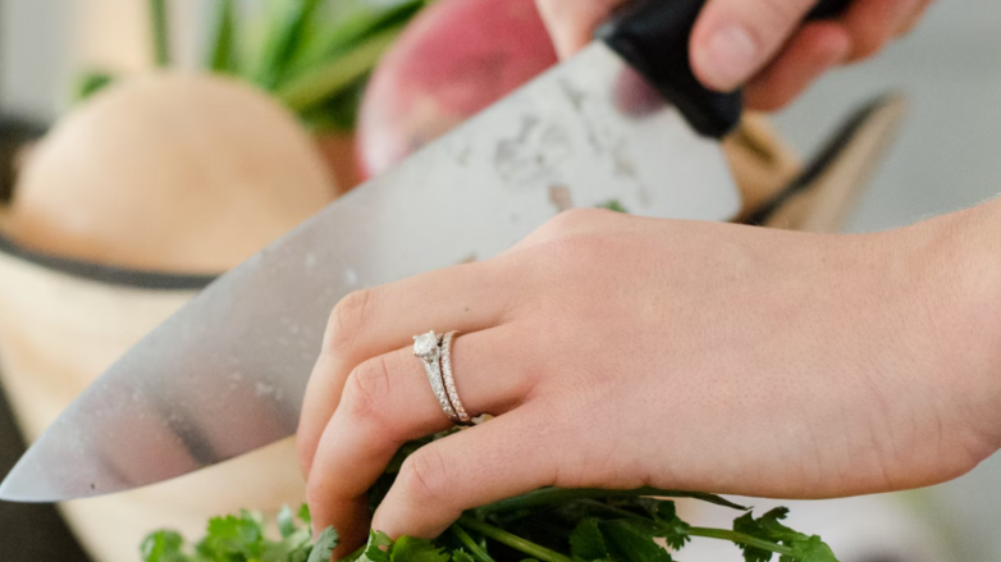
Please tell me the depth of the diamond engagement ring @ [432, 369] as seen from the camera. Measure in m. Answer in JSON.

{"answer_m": 0.342}

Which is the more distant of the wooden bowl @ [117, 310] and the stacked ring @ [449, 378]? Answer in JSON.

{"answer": "wooden bowl"}

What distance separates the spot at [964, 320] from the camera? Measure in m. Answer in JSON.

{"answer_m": 0.329}

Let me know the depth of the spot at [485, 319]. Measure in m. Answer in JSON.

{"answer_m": 0.346}

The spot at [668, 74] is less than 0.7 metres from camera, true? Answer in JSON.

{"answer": true}

